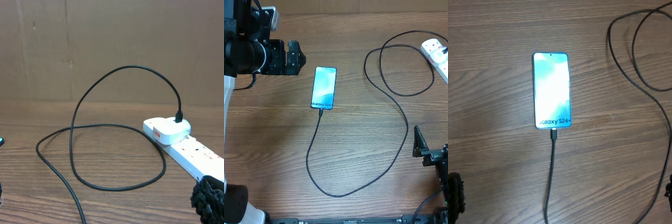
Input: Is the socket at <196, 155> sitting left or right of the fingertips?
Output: right
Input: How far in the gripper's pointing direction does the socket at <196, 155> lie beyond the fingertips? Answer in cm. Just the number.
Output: 22.2
